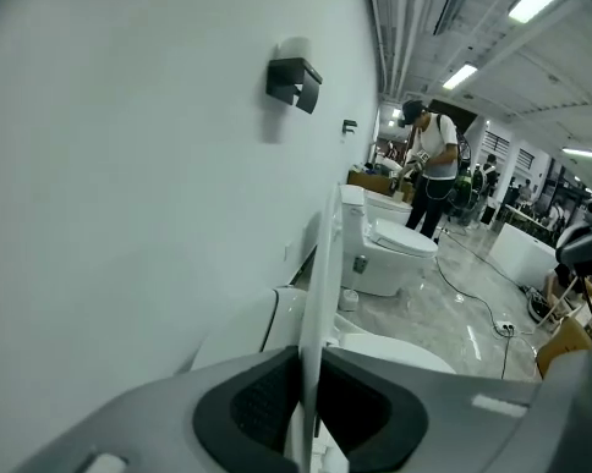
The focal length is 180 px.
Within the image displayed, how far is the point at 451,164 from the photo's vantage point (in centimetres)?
137.8

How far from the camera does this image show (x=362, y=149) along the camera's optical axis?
2.850m

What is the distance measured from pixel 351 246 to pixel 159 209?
97.4cm

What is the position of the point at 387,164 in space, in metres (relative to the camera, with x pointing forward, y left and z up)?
(2.303, -1.216, 1.004)

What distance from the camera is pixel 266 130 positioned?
54.2cm

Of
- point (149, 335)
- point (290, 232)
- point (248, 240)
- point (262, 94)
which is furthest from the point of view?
point (290, 232)

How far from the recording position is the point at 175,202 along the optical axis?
0.329 metres

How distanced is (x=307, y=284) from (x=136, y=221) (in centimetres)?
114.5

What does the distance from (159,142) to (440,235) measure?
11.204 ft

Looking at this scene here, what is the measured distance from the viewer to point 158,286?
0.320 metres

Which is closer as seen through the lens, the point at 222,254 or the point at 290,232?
the point at 222,254

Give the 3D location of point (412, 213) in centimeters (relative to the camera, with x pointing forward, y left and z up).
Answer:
(181.1, -126.1, 27.9)

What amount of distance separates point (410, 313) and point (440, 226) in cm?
273.3

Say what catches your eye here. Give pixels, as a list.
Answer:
- thin lid (323, 278)

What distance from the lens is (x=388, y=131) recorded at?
4.408 m

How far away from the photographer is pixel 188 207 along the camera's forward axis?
1.190 ft

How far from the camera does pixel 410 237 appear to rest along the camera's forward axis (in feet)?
3.553

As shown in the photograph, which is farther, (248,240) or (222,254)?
(248,240)
